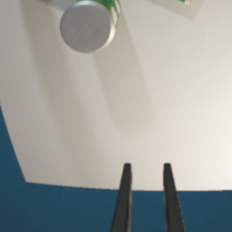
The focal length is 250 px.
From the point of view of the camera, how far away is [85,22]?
0.874 feet

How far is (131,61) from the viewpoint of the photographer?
0.421 meters

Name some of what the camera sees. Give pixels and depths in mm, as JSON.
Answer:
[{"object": "can", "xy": [91, 21], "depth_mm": 265}]

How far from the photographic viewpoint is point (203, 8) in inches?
13.91

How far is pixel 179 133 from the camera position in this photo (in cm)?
51.2

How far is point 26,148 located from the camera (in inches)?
22.36

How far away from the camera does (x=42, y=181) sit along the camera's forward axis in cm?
64.1

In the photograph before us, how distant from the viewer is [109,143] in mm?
540

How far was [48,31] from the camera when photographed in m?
0.396
